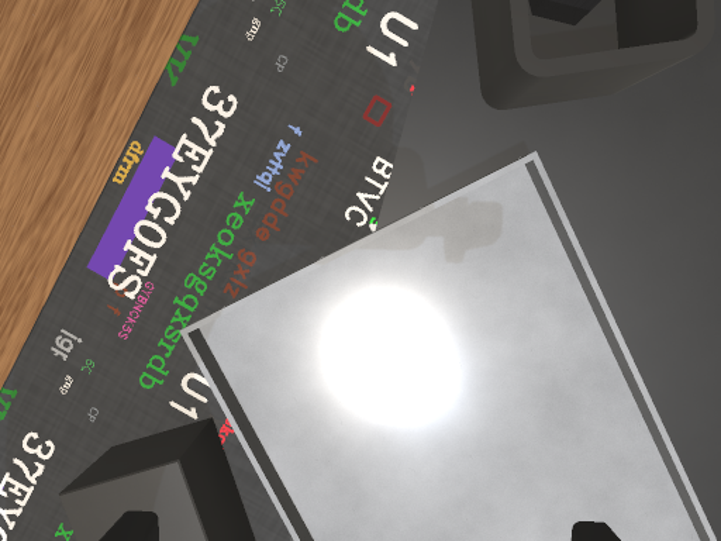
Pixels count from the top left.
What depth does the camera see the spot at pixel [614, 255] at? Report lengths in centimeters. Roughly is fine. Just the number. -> 28
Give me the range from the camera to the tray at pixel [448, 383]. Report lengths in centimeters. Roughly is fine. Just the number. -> 29
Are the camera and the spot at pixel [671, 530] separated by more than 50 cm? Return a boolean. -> False
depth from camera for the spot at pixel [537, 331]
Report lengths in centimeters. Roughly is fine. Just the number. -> 28
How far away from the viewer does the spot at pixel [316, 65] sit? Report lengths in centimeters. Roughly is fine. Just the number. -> 28
